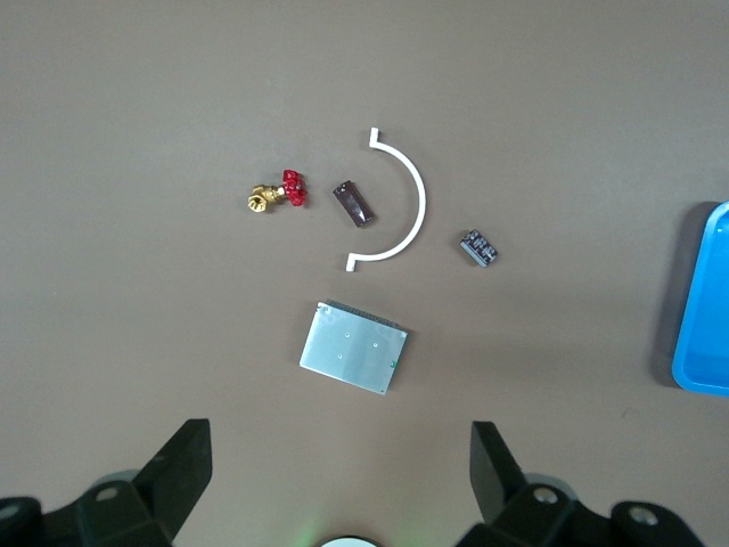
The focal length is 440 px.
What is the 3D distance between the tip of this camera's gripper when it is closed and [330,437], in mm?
550

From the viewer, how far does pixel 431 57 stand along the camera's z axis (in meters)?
0.591

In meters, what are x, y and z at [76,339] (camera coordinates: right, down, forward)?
(-0.457, 0.095, 0.687)

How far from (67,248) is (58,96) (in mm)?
222

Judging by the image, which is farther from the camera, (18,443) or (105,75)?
(18,443)

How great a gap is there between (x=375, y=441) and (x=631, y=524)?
2.029ft

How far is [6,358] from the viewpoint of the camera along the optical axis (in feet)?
2.293

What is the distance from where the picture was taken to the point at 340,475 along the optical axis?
27.12 inches

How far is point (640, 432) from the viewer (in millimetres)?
645

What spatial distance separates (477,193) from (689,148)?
285 millimetres

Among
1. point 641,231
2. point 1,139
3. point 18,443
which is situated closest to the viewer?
point 641,231

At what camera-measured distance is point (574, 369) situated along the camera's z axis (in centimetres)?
63.9

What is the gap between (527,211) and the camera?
61.2 centimetres

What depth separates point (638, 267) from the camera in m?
0.612

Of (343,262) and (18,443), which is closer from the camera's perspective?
(343,262)

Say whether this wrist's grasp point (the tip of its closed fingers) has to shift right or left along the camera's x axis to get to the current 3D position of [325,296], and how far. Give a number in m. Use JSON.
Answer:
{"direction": "left", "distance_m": 0.053}

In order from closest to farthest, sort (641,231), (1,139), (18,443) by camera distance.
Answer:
(641,231) → (1,139) → (18,443)

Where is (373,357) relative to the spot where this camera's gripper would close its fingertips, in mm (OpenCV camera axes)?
(17, 48, 454)

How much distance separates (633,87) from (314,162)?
0.439 meters

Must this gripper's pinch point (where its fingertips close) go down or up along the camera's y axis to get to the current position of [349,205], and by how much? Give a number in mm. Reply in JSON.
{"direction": "up", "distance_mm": 162}

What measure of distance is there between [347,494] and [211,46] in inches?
27.31

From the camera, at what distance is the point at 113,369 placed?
690mm

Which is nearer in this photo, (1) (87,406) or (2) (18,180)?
(2) (18,180)

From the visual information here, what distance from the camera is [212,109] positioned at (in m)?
0.623

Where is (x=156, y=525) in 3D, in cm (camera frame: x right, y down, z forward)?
(-4.2, 4.9, 8.7)

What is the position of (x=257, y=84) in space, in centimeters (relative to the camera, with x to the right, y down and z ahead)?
(-15.4, -27.0, 61.3)

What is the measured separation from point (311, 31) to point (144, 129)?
0.277 meters
